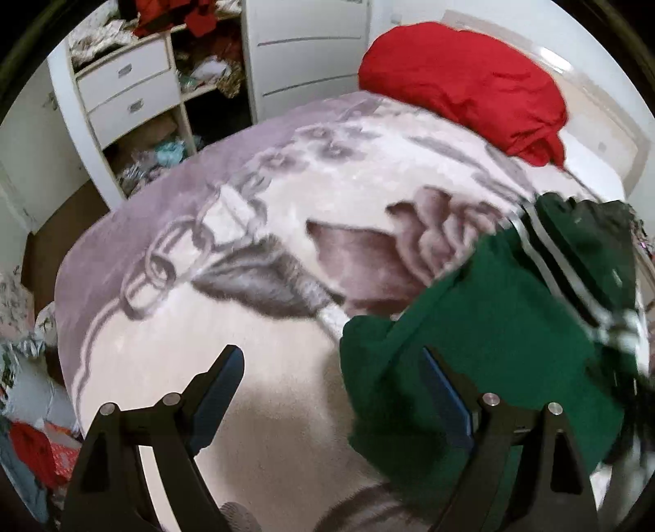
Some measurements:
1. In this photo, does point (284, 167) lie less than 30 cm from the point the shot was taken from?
No.
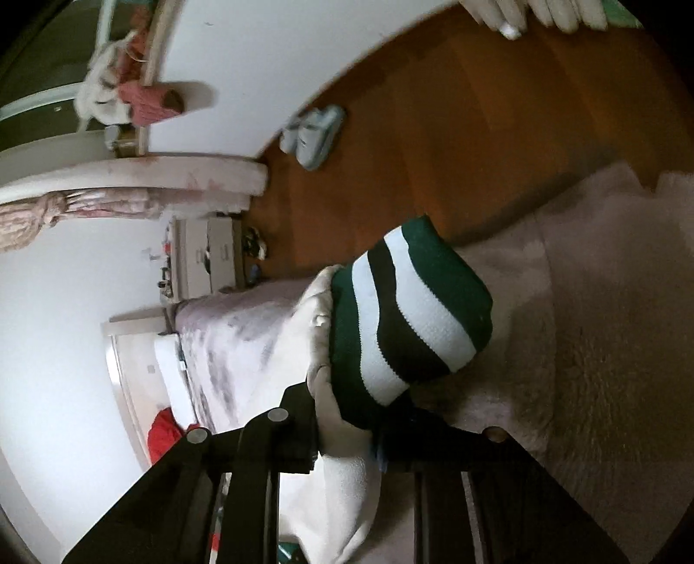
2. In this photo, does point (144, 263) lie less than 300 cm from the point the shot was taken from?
Yes.
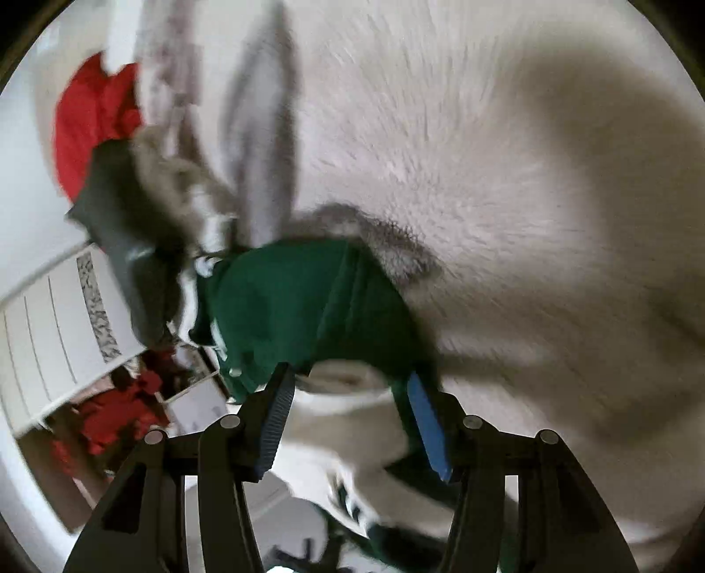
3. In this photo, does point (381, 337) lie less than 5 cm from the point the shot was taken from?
No.
